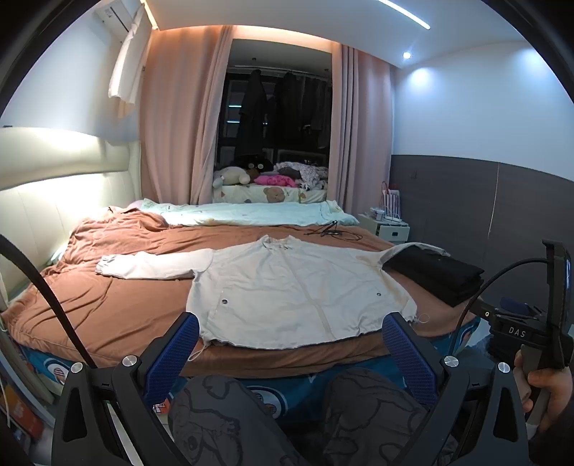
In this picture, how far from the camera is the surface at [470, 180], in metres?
1.26 metres

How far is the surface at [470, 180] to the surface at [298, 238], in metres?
1.48 metres

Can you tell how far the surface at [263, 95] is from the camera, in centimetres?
208 centimetres

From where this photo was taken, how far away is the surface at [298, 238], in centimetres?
120 centimetres

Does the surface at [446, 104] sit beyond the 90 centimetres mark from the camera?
yes

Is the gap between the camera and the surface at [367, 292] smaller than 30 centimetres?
no

